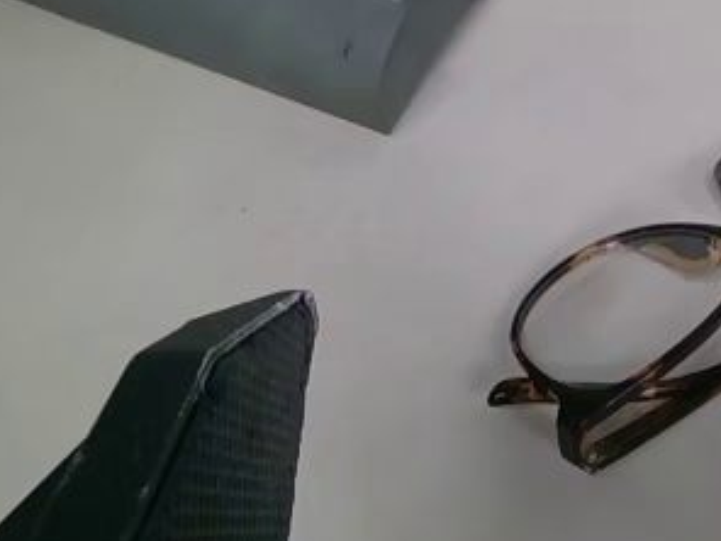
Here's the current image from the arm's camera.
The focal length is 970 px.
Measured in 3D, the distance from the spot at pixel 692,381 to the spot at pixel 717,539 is 3.3 cm.
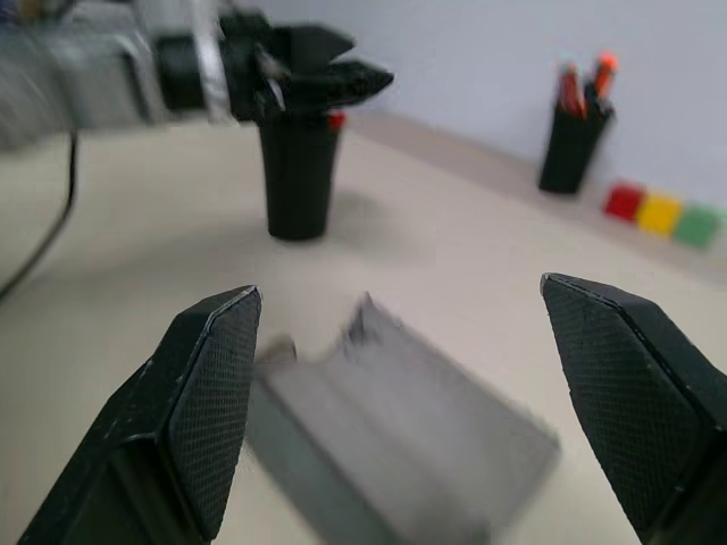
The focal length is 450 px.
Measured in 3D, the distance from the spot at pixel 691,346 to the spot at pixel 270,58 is 29.2 cm.
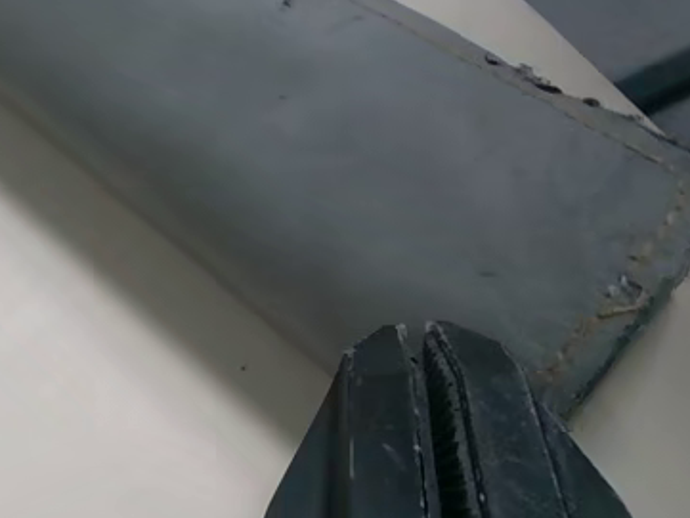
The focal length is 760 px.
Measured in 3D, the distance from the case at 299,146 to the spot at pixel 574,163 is 4.2 cm.
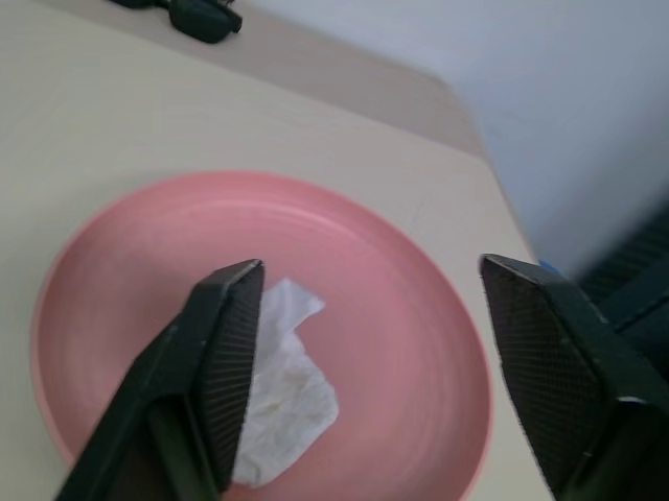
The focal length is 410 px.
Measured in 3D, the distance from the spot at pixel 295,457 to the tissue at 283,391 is 2.8 cm.
